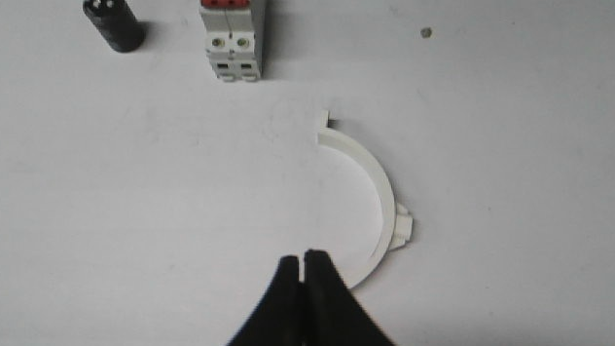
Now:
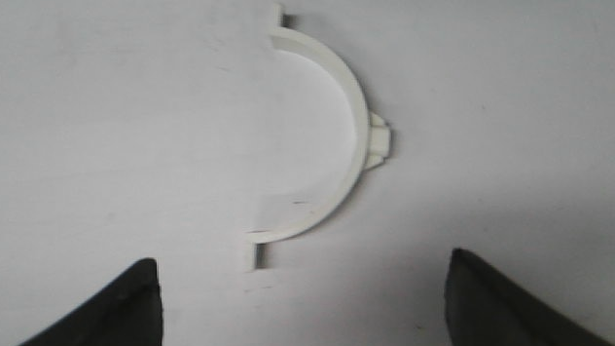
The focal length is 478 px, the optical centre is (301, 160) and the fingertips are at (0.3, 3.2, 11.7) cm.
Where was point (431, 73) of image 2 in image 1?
[448, 175]
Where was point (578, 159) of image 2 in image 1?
[570, 260]
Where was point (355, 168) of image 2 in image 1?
[381, 247]
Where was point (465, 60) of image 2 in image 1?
[475, 167]
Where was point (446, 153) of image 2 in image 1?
[458, 242]
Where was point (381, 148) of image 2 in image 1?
[404, 232]
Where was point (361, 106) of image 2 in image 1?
[389, 197]
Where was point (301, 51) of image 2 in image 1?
[341, 147]
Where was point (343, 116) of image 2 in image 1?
[373, 204]
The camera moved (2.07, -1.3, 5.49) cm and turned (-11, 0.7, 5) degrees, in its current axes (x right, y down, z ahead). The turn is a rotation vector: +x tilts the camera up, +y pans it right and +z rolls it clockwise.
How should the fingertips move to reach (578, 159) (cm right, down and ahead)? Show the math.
Match in image 1: (570, 260)
Lens distortion: small, but the shift is too small to rely on once the turn is undone
Depth ≈ 27.0 cm
Right of the camera ≈ 15.5 cm
Down from the camera ≈ -0.1 cm
From the fingertips = (right, down, depth) − fingertips = (15.5, -0.1, 27.0) − (0.3, 3.2, 11.7) = (15.2, -3.3, 15.3) cm
Is that point where the fingertips would close? no
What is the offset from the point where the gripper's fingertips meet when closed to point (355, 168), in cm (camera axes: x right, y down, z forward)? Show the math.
Match in image 1: (381, 247)
Lens distortion: small
Without the rotation = (381, 247) rotated by (11, -0.7, -5) degrees = (377, 147)
Disparity in x = 377 − 355 = 22 px
Pixels from centre = 377 − 301 = 76 px
Depth = (focal length × move right − pixels from centre × move ahead) / disparity = (478 × 2.07 − 76 × 5.49) / 22 = (989.46 − 417.24) / 22 = 572.22 / 22 = 26.0 cm
Right of the camera = (x − centre x) × depth / focal length = (355 − 301) × 26.0 / 478 = 2.9 cm
Down from the camera = (y − centre y) × depth / focal length = (168 − 160) × 26.0 / 478 = 0.4 cm
From the fingertips = (right, down, depth) − fingertips = (2.9, 0.4, 26.0) − (0.3, 3.2, 11.7) = (2.6, -2.8, 14.3) cm
Is that point where the fingertips would close? no
